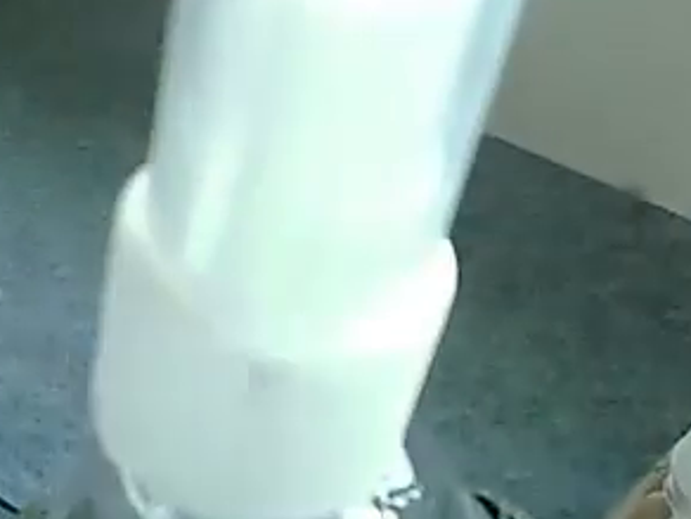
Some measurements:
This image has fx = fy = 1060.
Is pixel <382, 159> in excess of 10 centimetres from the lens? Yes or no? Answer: no
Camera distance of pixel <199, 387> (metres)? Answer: 0.079 metres
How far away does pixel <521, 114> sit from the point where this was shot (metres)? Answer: 0.531 metres
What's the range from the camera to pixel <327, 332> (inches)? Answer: 2.9 inches
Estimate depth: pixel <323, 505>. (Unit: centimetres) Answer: 8.7 centimetres
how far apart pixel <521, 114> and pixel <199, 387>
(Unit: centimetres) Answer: 46.9 centimetres
